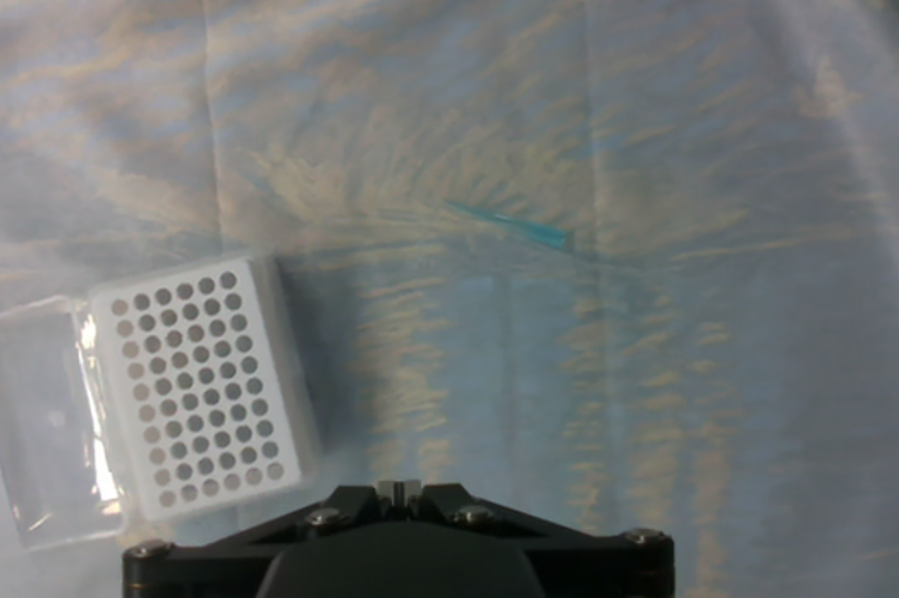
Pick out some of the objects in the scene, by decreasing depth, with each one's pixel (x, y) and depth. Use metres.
teal pipette tip: [554, 237], 0.429 m
white pipette tip box: [201, 375], 0.372 m

